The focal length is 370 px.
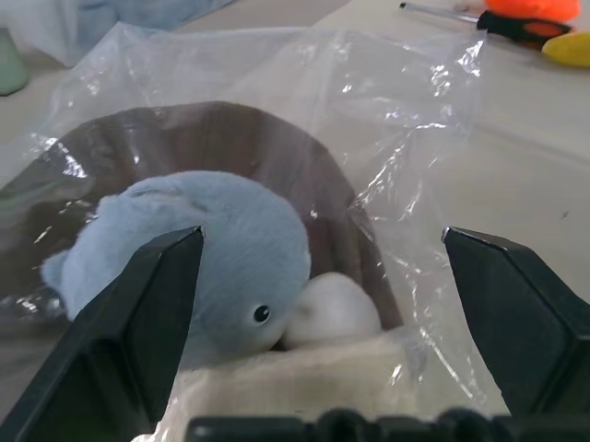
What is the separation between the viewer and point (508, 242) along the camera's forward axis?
3.25 inches

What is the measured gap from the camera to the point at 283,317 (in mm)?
114

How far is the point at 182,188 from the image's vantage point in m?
0.11

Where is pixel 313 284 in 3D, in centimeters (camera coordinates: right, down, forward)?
(0.7, 2.1, 12.6)

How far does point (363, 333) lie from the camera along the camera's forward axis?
11.8 centimetres

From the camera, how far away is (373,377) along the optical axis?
0.11 meters

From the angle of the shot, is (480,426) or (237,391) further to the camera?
(237,391)

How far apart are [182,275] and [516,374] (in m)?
0.07

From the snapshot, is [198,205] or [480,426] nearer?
[480,426]

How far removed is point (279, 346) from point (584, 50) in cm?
35.5

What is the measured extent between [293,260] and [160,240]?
41 millimetres

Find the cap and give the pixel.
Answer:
[231, 148]

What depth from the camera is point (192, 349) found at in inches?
4.06

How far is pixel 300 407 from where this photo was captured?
10.3cm

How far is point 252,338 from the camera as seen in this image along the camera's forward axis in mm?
109

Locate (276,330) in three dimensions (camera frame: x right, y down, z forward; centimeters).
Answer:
(-0.6, 3.4, 11.3)

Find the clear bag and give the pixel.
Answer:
(406,121)

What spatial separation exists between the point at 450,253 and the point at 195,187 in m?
0.08
